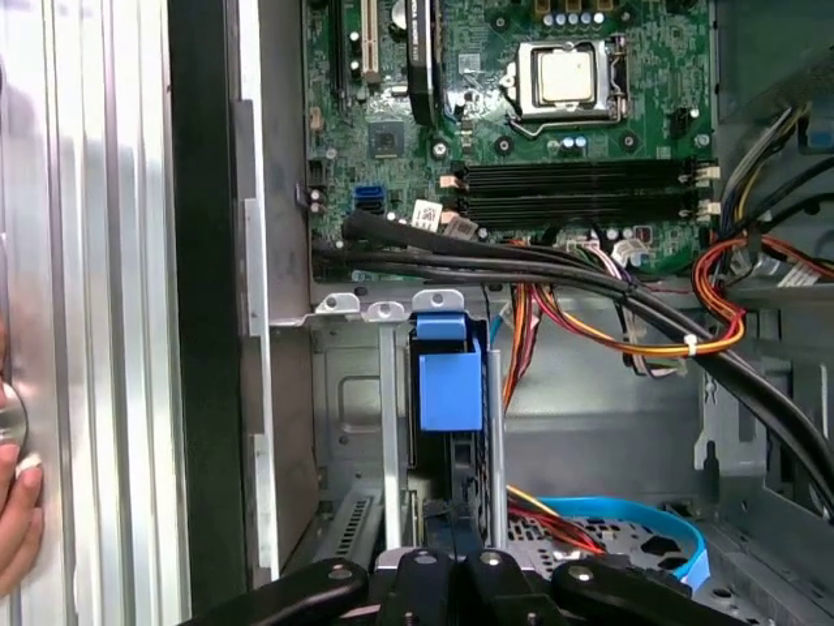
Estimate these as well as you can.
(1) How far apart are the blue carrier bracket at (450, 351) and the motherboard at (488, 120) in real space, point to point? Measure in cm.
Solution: ~19 cm.
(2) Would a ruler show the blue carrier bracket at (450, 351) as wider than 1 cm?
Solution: Yes.
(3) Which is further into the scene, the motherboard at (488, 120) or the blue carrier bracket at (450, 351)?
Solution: The motherboard.
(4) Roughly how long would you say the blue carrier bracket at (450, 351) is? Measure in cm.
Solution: ~4 cm.
